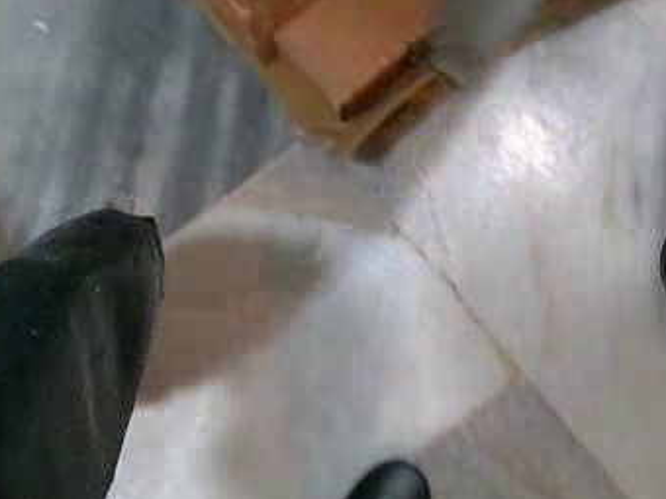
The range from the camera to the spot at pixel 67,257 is 3.2 inches.
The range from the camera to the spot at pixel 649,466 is 27.0 inches.
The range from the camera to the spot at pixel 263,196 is 28.7 inches.
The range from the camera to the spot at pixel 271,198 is 28.6 inches.
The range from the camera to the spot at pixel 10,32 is 30.1 inches.
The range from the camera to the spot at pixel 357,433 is 27.5 inches.
